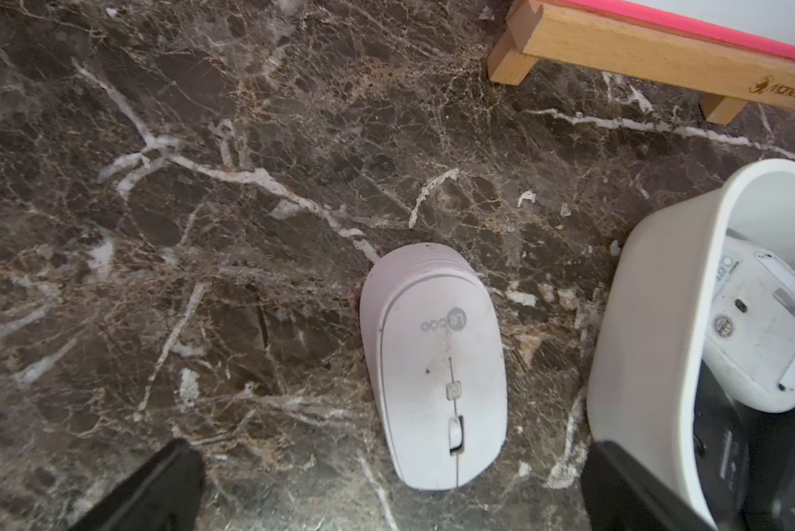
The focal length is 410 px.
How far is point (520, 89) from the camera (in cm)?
22.9
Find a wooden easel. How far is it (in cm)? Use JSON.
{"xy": [552, 29], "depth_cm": 17.0}
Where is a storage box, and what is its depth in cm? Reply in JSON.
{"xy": [777, 206], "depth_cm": 20.2}
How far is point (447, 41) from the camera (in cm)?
22.1
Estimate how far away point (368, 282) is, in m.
0.177
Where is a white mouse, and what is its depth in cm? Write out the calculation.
Location: (431, 336)
Endpoints: (371, 378), (502, 353)
Size in pixels = √((502 − 371)² + (378 − 353)²) = 133 px
Real size ≈ 5.7 cm
Depth = focal length × real size ÷ size in pixels = 410 × 5.7 ÷ 133 = 17.6 cm
